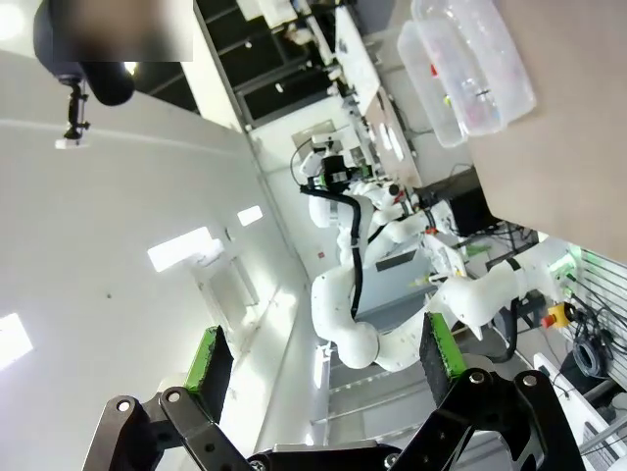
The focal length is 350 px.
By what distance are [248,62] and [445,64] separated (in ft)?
16.759

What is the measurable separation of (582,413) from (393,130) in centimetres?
178.9

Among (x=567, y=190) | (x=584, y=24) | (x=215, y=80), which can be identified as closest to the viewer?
(x=584, y=24)

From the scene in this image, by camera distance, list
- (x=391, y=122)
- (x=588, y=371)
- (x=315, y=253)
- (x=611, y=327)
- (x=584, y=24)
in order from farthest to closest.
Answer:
(x=315, y=253) > (x=391, y=122) > (x=588, y=371) > (x=611, y=327) > (x=584, y=24)

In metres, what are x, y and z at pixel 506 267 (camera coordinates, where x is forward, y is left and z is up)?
(0.885, -0.530, -0.067)

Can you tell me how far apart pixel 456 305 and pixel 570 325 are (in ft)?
1.486

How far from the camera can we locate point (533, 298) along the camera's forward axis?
96.23 inches

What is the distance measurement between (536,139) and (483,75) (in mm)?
211

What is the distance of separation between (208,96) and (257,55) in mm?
1040

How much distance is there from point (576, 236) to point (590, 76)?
33.6cm

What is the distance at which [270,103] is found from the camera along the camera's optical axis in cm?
532.6

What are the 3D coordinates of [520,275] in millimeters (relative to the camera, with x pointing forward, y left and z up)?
(856, -563, -87)

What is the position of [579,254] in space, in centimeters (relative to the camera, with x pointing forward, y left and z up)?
(77.3, -71.7, -3.1)

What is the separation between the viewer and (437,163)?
3.221 metres

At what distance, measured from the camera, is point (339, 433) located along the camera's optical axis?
3.818m

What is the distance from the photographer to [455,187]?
2.137 m

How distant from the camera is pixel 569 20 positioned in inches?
13.45

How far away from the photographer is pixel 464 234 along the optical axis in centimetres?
197.9

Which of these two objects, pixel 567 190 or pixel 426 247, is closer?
pixel 567 190

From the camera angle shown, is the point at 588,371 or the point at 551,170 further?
the point at 588,371

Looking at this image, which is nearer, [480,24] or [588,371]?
[480,24]

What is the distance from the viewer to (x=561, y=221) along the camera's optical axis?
2.024 feet

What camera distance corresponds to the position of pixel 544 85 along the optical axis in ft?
1.621
